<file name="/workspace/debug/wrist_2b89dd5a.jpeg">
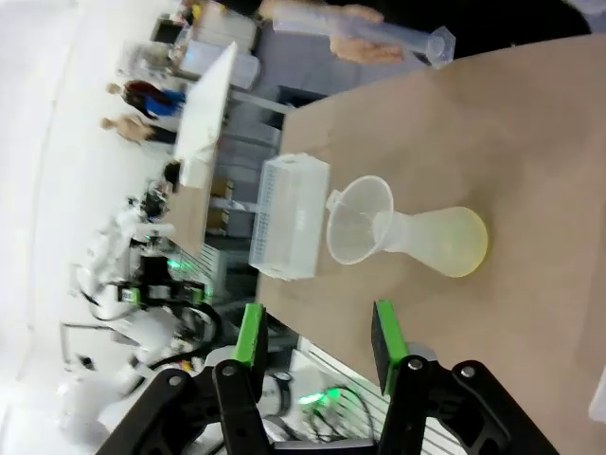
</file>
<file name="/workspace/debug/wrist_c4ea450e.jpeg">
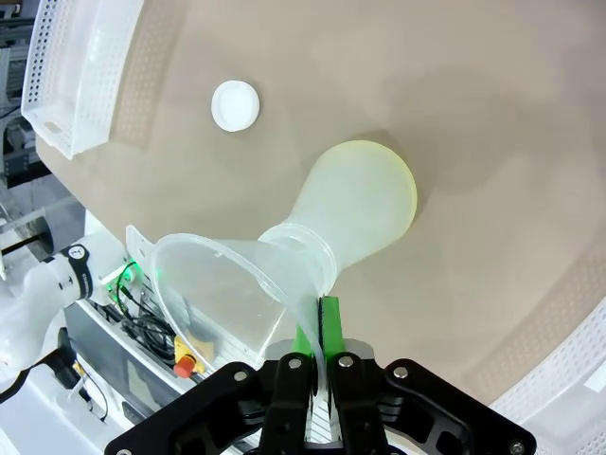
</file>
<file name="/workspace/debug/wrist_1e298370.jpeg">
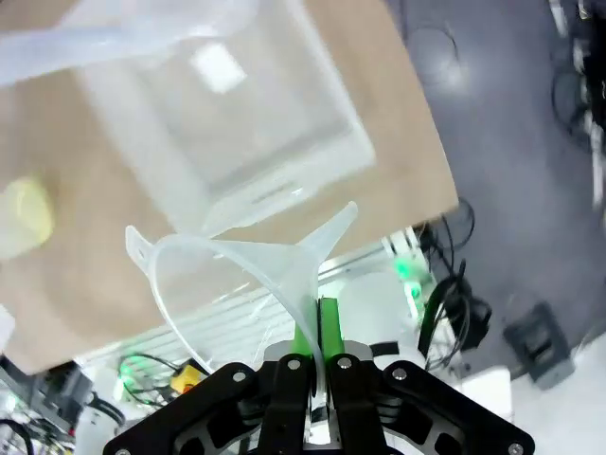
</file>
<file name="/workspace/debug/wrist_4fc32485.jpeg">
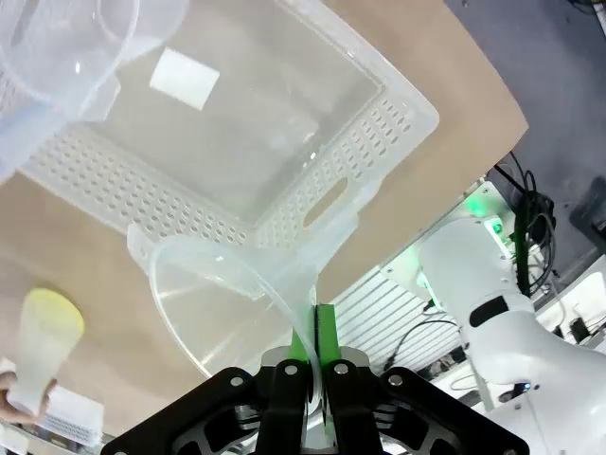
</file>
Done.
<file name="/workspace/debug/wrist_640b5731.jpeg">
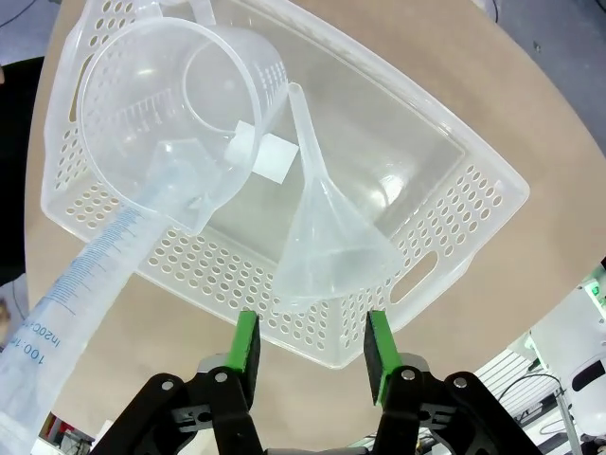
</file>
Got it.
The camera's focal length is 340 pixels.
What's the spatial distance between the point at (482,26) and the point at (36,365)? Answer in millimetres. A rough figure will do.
323
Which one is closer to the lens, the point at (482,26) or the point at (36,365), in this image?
point at (36,365)
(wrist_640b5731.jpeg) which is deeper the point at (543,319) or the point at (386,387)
point at (543,319)
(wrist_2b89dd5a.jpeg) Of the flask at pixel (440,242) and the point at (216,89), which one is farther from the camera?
point at (216,89)
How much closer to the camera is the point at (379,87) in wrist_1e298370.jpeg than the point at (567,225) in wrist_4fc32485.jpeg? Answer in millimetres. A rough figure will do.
1249
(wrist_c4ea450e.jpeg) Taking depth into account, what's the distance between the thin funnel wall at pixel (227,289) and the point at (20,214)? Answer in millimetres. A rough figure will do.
3487
